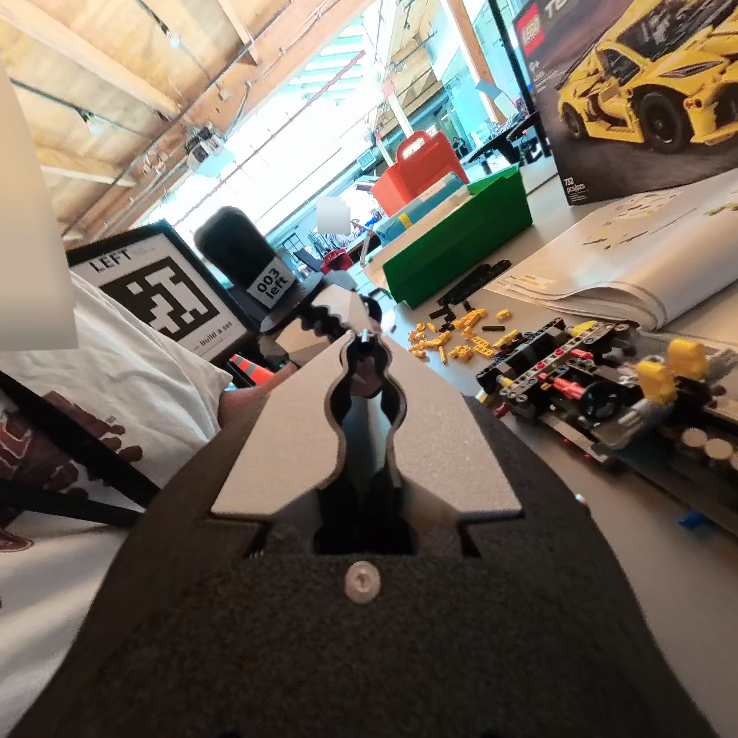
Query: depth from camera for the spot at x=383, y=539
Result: 21.8 centimeters
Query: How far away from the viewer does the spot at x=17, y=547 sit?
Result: 18.3 centimeters
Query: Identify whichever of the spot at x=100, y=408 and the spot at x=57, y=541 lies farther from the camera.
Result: the spot at x=100, y=408
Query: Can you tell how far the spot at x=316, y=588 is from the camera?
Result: 4.9 centimeters
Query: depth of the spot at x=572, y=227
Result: 44.3 centimeters
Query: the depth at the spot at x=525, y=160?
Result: 301.8 centimeters
